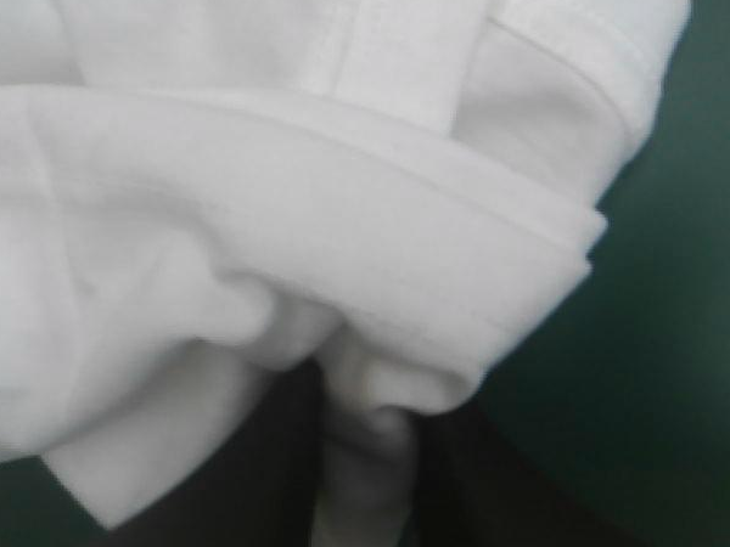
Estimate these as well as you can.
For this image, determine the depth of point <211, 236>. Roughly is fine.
0.10 meters

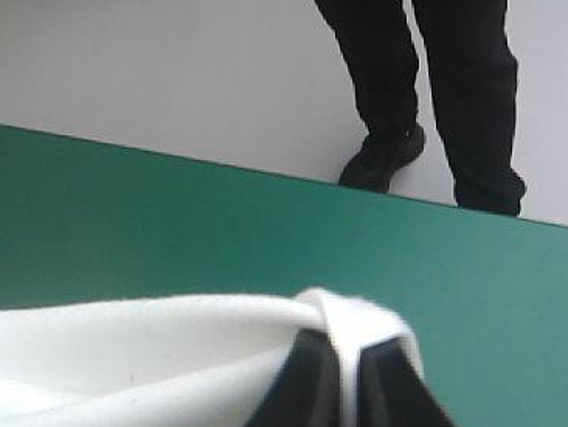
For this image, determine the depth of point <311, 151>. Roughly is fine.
1.83 meters

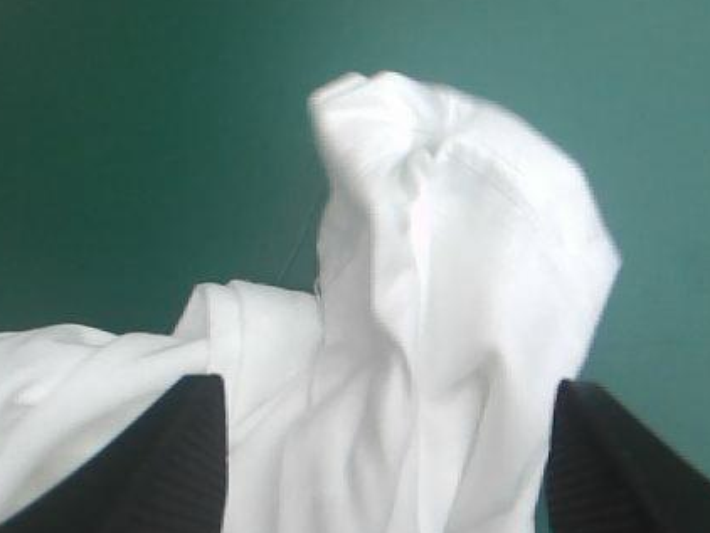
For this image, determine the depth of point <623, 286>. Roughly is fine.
0.24 meters

